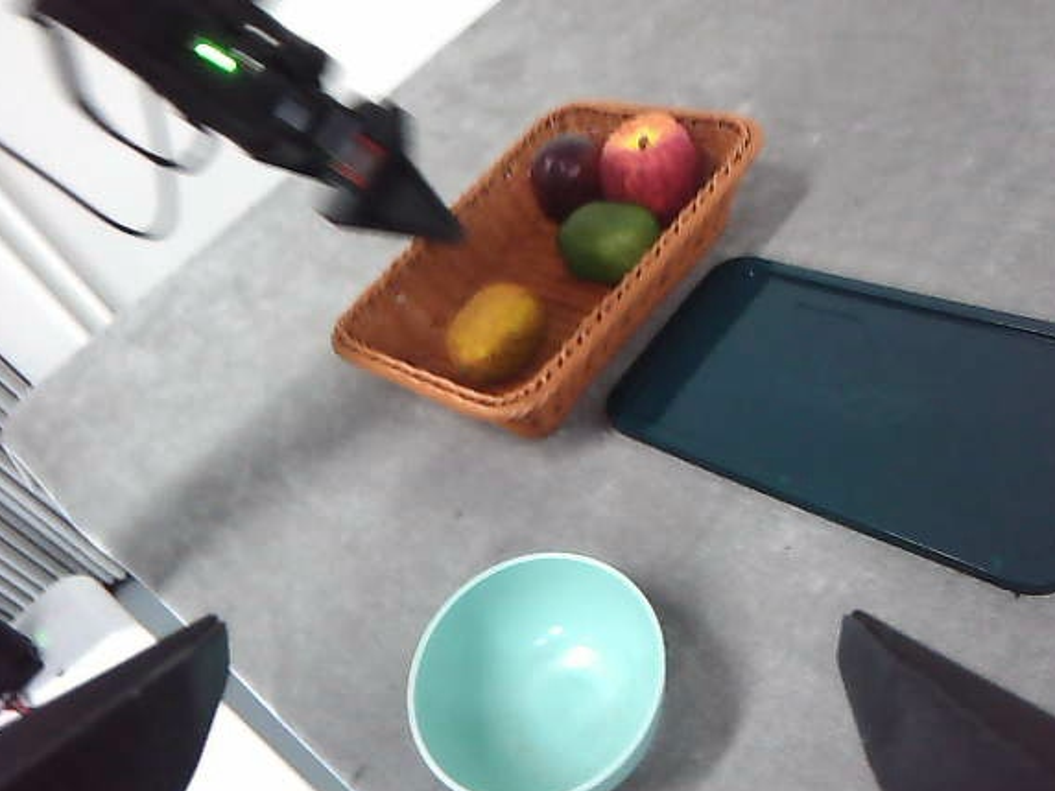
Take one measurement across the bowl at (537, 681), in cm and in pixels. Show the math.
Real size ~ 11.5 cm
Edge pixels: (410, 683), (663, 683)
Size in the image = 663 - 410 = 253 px
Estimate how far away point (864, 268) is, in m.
0.534
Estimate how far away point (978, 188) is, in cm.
54.7
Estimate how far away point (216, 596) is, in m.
0.534
